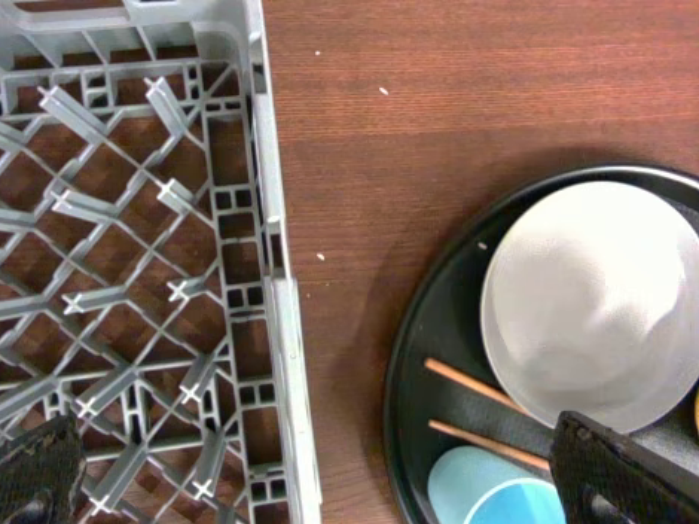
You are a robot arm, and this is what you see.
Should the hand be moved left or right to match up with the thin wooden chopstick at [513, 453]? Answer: right
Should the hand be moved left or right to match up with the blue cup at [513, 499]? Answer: right
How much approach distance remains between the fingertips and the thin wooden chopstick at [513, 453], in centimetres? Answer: 19.4
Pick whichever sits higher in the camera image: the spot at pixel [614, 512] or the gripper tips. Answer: The gripper tips.
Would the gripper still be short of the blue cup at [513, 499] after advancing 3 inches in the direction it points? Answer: Yes.
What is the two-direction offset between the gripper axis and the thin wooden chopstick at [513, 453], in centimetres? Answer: right by 14.5, down by 21.2
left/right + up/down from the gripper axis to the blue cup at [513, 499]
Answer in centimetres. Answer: right by 12.5, down by 19.9
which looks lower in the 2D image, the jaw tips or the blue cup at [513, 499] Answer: The blue cup at [513, 499].
